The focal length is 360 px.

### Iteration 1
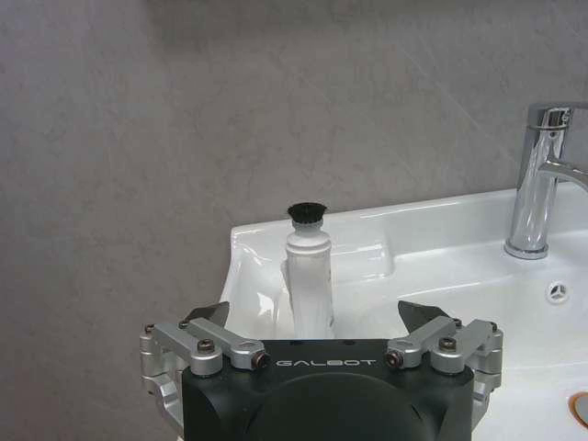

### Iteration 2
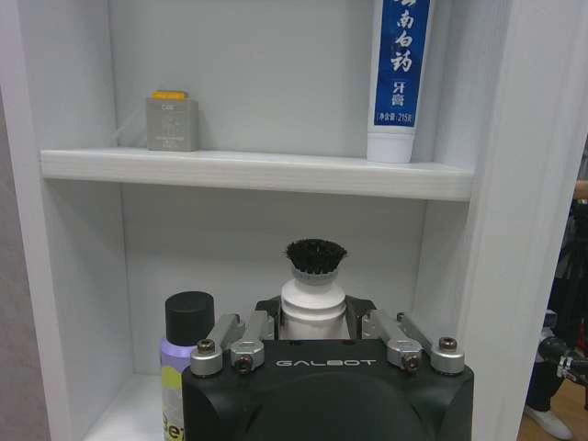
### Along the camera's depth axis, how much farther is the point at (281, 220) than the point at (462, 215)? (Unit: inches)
3.6

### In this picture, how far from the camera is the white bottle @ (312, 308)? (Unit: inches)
7.7

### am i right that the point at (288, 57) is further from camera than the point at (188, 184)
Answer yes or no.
yes

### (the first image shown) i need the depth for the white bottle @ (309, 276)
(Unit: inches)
11.8

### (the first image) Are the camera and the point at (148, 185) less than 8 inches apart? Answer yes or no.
no

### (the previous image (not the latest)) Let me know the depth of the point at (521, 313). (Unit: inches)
17.1

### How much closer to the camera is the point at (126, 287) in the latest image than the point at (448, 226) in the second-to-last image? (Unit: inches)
6.8

